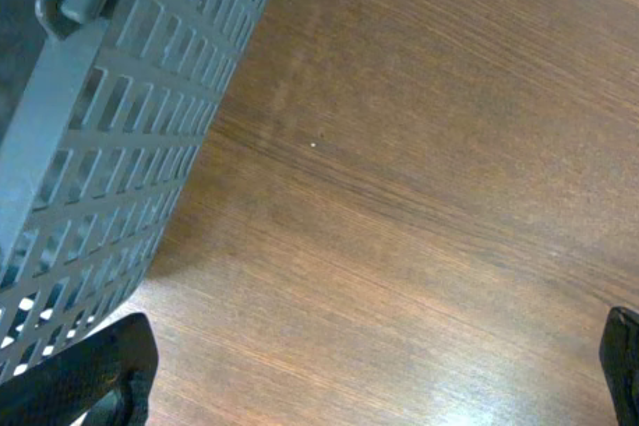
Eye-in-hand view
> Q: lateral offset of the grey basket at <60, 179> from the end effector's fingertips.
left 5.5 inches
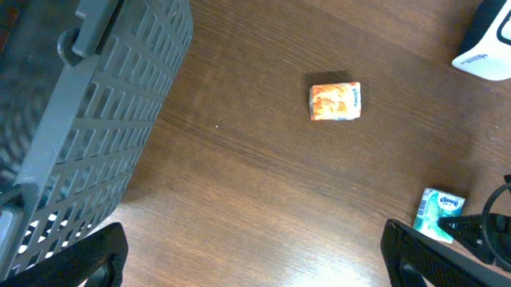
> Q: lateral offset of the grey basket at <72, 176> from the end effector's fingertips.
left 6.0 inches
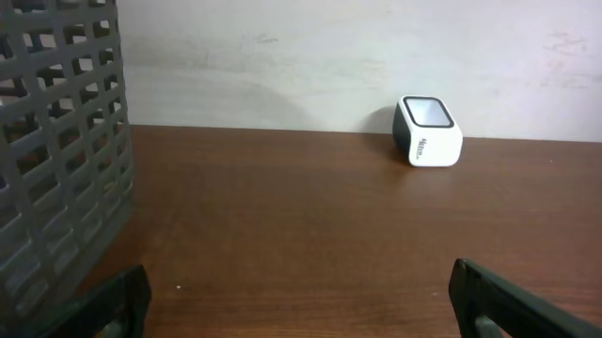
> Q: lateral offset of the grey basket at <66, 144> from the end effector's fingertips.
left 7.6 inches
